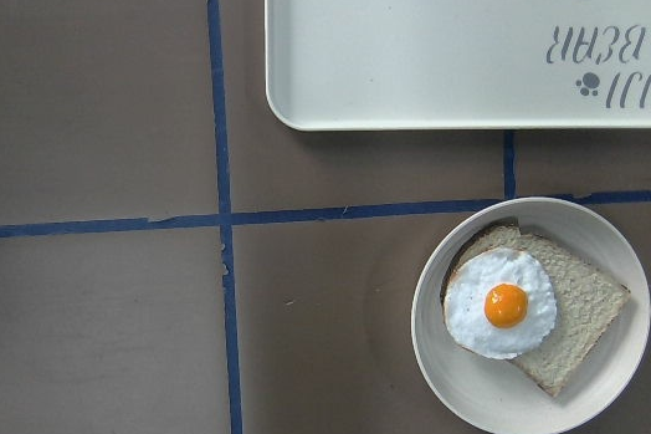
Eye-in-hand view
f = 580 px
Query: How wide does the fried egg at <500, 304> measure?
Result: Around 90 millimeters across.
